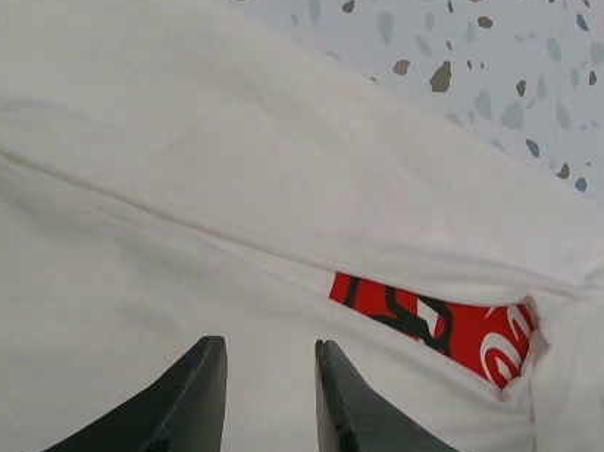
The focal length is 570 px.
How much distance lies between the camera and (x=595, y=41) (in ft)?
1.48

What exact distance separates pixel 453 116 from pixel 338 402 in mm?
308

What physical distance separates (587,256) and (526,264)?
0.07m

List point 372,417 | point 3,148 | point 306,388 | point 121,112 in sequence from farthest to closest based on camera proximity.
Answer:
point 306,388
point 121,112
point 3,148
point 372,417

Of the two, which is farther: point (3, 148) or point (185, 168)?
point (185, 168)

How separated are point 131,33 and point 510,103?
10.10 inches

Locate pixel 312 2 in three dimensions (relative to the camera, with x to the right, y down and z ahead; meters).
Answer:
(0.006, -0.126, 0.328)

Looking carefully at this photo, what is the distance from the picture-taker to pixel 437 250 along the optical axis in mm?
356

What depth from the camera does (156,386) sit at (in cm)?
10.5

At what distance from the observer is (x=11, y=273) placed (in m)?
0.24

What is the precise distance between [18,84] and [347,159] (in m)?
0.17

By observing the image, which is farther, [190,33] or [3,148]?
[190,33]

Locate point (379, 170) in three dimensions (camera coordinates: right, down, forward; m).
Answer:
(0.046, -0.032, 0.340)

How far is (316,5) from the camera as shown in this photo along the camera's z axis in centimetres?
32.9

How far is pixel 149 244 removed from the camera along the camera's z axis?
0.895ft

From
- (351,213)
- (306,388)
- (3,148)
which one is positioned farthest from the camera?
(351,213)

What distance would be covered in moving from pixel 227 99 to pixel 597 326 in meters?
0.32

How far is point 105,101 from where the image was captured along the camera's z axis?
269 millimetres

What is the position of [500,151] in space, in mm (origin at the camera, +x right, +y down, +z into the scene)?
(134, -50, 390)

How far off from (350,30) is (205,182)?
13.0 centimetres

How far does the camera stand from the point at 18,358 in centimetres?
24.2

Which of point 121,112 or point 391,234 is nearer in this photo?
point 121,112

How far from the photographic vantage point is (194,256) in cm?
28.3
